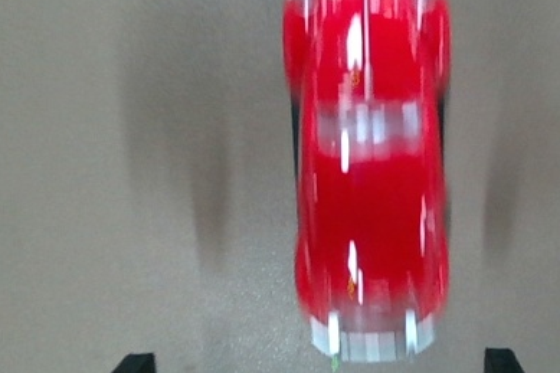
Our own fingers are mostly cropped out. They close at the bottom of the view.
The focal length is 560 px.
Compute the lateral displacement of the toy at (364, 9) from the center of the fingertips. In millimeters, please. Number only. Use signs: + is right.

+12

